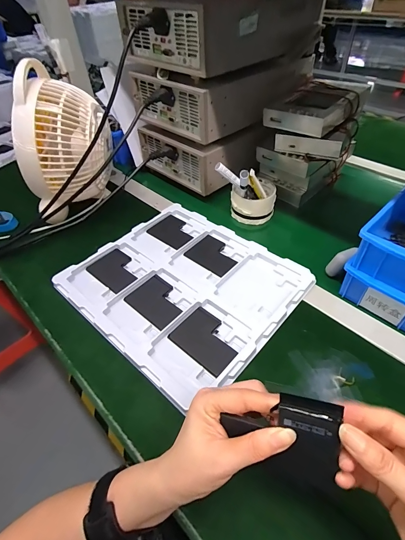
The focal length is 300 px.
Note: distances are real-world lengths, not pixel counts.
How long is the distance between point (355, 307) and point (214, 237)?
0.848ft

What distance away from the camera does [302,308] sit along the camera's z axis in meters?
0.43

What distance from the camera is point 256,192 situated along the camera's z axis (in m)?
0.53

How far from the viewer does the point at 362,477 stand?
0.22 meters

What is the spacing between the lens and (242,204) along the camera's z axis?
1.815ft

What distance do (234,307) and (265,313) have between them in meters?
0.04

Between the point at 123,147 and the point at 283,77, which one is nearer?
the point at 283,77

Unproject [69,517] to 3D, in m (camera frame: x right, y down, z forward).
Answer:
(-0.134, 0.248, 0.297)

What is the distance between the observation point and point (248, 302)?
0.43 m

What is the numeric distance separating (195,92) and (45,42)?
306 millimetres

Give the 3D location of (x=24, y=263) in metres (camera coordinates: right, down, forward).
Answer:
(-0.306, -0.012, 0.514)

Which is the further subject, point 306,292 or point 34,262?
point 34,262

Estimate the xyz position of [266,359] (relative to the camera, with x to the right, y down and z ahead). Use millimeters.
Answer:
(82, 116, 378)

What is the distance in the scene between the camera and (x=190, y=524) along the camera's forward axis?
0.27 meters

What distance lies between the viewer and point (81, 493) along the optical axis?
305mm

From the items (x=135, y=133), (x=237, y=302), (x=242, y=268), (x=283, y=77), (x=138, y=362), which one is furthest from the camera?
(x=135, y=133)

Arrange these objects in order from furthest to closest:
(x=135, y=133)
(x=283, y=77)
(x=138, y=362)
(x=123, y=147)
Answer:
(x=123, y=147)
(x=135, y=133)
(x=283, y=77)
(x=138, y=362)

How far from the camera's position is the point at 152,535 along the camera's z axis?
271 millimetres

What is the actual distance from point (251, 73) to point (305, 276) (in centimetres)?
37.9

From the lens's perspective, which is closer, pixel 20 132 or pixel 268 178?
pixel 20 132

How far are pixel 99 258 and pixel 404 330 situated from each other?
0.47 m

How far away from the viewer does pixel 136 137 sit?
669 mm

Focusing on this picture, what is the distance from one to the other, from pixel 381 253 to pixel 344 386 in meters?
0.17
